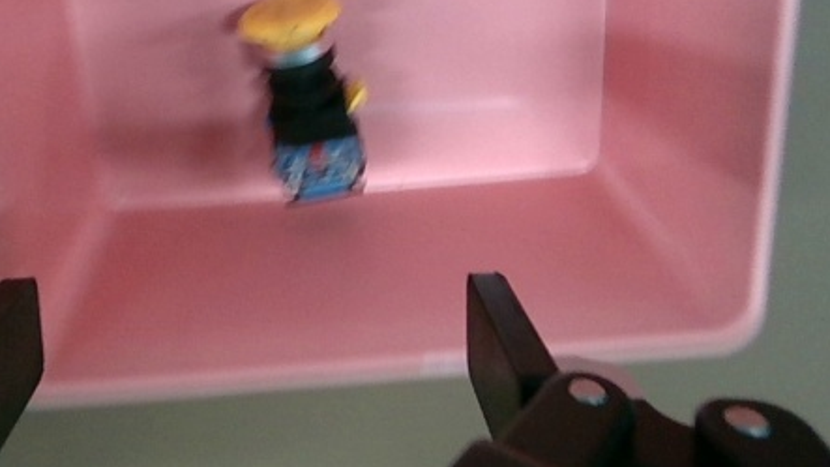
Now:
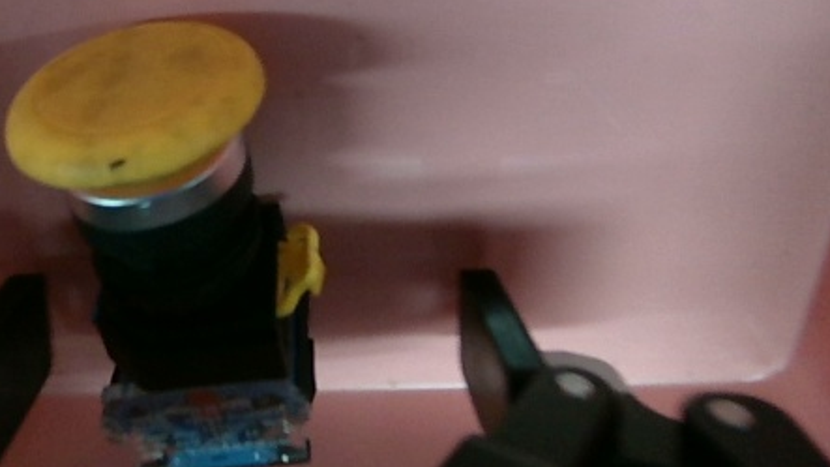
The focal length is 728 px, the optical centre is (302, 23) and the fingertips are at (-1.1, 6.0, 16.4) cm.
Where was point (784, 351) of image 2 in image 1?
[594, 153]
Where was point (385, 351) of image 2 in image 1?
[395, 168]
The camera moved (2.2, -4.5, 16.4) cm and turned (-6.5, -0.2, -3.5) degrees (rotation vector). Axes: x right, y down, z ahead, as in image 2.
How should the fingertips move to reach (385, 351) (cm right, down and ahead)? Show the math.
Same point in image 1: (395, 168)
Lens distortion: small
With the camera's turn undone = (395, 168) rotated by (6.5, 0.2, 3.5) degrees = (390, 89)
Shift in y = 89 - 351 = -262 px
Pixels from centre = 89 - 23 = 66 px
Depth = (focal length * move down - pixels from centre * move ahead) / shift = (728 * (-4.5) - 66 * 16.4) / (-262) = (-3276 - 1082.4) / (-262) = -4358.4 / (-262) = 16.6 cm
Right of the camera = (x - centre x) * depth / focal length = (385 - 302) * 16.6 / 728 = 1.9 cm
Down from the camera = (y - centre y) * depth / focal length = (351 - 23) * 16.6 / 728 = 7.5 cm
From the fingertips = (right, down, depth) - fingertips = (1.9, 7.5, 16.6) - (-1.1, 6.0, 16.4) = (3.0, 1.5, 0.2) cm
Would closing now pinch that exact spot? maybe
